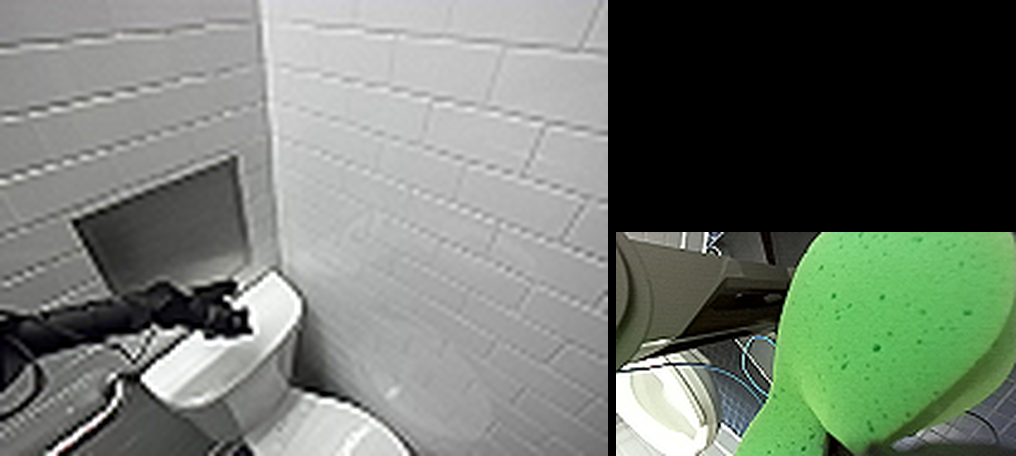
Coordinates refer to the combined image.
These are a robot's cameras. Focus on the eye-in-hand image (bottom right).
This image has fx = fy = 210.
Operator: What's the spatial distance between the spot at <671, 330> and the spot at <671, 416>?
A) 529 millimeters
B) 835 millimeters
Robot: B)
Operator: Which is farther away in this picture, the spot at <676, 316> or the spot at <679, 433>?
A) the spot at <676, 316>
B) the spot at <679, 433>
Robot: B)
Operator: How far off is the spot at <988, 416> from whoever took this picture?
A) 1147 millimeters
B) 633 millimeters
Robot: B)
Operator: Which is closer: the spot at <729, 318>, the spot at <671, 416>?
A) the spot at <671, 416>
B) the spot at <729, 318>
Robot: B)
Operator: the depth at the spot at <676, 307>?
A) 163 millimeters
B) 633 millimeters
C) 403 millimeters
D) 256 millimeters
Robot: A)
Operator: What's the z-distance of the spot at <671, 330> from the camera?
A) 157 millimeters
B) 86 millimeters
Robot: A)
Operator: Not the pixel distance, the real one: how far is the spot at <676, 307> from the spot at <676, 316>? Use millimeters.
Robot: 8 millimeters.
